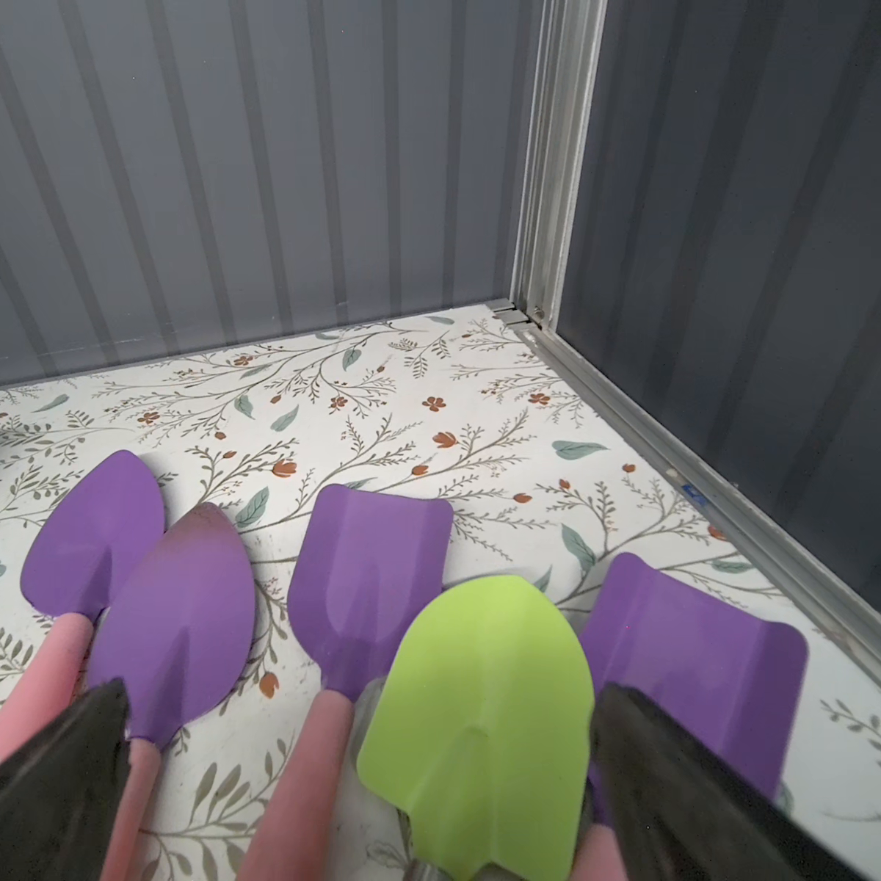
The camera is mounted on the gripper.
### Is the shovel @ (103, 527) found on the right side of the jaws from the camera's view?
nope

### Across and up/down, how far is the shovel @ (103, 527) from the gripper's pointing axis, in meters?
left: 0.148 meters, then down: 0.078 meters

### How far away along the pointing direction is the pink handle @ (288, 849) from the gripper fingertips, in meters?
0.017 meters

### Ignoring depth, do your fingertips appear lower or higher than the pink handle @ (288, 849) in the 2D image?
higher

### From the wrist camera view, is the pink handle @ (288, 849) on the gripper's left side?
yep

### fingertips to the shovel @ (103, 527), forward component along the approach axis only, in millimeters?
159 millimeters

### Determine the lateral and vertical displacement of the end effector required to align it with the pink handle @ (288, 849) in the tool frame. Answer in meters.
left: 0.024 meters, then down: 0.081 meters

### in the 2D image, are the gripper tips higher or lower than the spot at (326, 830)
higher

